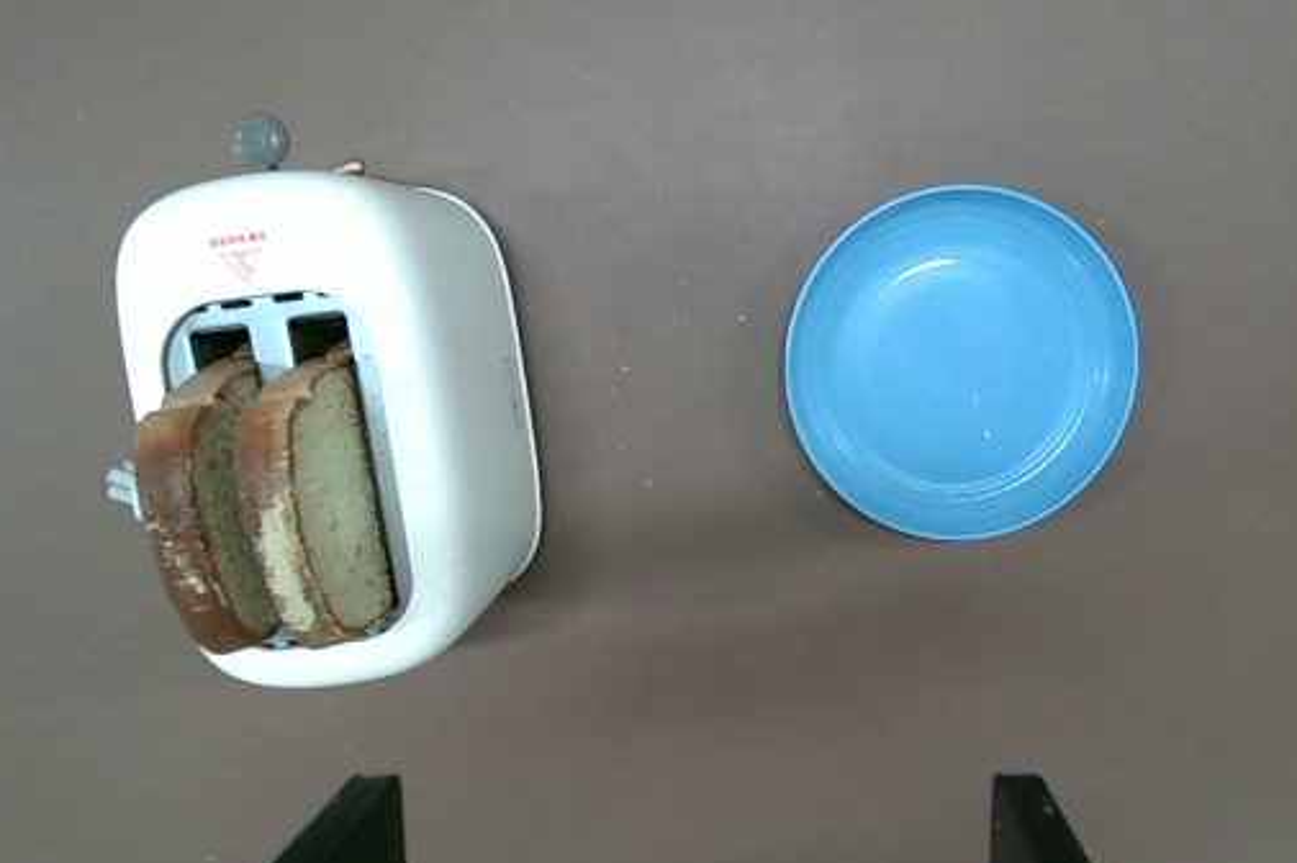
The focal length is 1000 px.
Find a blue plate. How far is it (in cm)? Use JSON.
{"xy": [964, 330], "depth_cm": 56.6}
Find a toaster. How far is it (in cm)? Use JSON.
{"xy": [288, 265], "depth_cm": 40.6}
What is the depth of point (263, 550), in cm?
34.6
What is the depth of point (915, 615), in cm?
59.7
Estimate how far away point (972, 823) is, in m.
0.616
